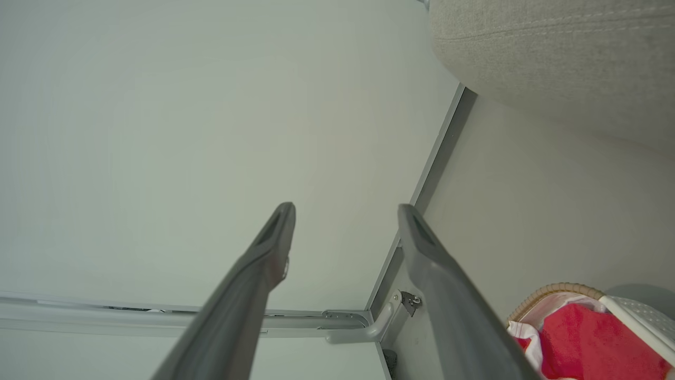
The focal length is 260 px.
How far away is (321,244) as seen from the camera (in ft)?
2.592

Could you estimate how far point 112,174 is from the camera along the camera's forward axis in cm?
58.1

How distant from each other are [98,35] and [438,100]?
73.7 centimetres

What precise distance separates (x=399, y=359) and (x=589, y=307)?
2.234ft

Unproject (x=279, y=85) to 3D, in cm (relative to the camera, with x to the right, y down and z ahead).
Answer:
(-12.9, -23.2, 57.4)

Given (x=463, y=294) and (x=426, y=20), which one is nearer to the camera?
(x=463, y=294)

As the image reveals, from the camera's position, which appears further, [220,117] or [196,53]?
[220,117]

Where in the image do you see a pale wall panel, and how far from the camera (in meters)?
[184,132], 0.576 meters

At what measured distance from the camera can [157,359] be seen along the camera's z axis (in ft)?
2.030

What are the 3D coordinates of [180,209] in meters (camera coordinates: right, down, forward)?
(-0.400, 0.050, 0.652)

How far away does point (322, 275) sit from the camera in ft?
2.775

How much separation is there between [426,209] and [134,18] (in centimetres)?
85.0

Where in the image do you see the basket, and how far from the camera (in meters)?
(553, 288), 0.295 meters

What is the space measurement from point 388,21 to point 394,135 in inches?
10.06

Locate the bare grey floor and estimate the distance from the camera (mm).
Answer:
[527, 200], 504 mm

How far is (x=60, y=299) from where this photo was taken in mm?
691

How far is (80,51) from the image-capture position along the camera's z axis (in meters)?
0.468

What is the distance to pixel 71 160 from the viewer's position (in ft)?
1.796

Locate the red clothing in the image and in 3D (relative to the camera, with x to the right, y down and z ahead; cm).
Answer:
(585, 338), at (27.9, 16.7, 27.3)

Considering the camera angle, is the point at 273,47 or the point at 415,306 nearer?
the point at 273,47

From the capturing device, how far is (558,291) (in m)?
0.295

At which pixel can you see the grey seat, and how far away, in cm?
(553,53), 18.1 cm
